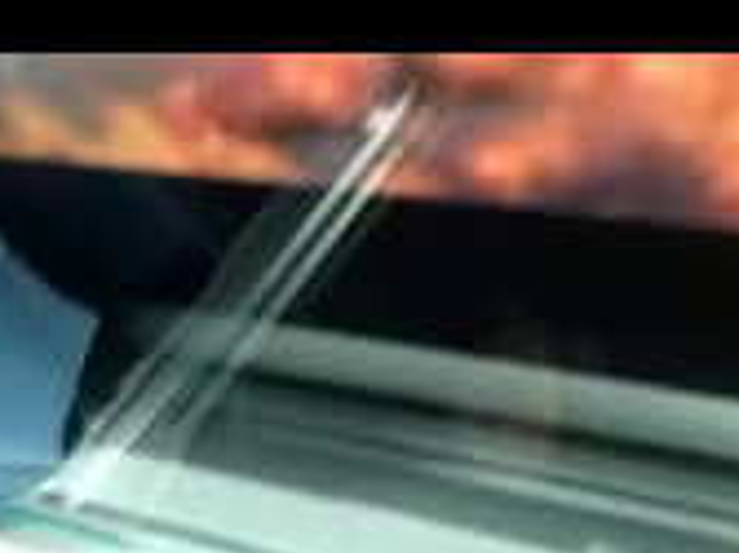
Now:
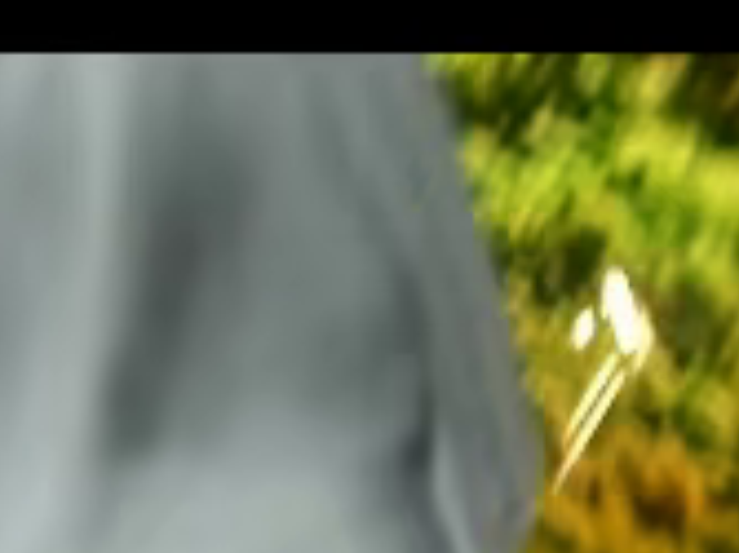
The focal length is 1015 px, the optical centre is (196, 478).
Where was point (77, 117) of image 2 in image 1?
out of view
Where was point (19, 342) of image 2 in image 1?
out of view
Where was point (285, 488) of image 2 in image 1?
out of view
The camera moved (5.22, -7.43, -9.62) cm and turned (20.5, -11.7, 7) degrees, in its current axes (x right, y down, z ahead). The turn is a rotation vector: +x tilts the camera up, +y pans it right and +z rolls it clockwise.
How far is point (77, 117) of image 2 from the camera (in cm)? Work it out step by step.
In image 1: out of view, so can't triangulate
Depth by eye ≈ 15.8 cm
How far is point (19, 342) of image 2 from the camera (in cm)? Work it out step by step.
In image 1: out of view, so can't triangulate
Depth by eye ≈ 18.9 cm
